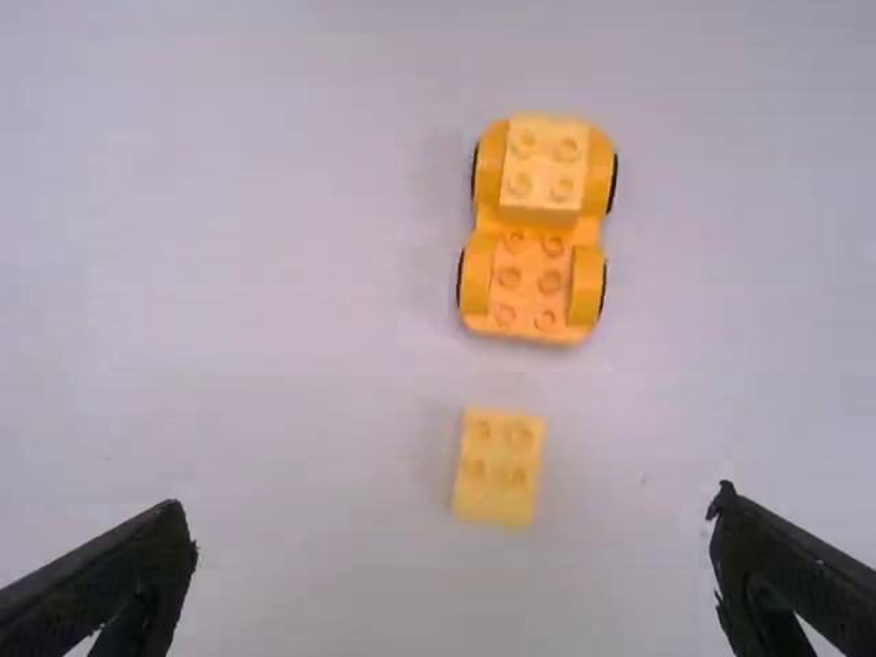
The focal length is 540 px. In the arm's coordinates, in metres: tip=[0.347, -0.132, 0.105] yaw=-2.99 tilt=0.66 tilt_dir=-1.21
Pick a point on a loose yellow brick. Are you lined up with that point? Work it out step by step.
Loose yellow brick: pixel (496, 468)
Going straight down, the gripper lands at: (500, 477)
Offset right in the image ≈ -0.002 m
Offset up in the image ≈ 0.003 m
Image right, in the arm's axes = (cos(yaw), sin(yaw)) = (cos(-2.99), sin(-2.99)) = (-0.989, -0.151)
Image up, in the arm's axes = (-sin(yaw), cos(yaw)) = (0.151, -0.989)
Move = offset right × image right + offset up × image up = -0.002 × (-0.989, -0.151) + 0.003 × (0.151, -0.989) = (0.002, -0.003) m
New position = tip + move = (0.347, -0.132) + (0.002, -0.003) = (0.349, -0.135) m
Distance to move = √(0.002² + (-0.003)²) = 0.004 m
Lined up (within 0.02 m)? 0.004 < 0.02, so yes
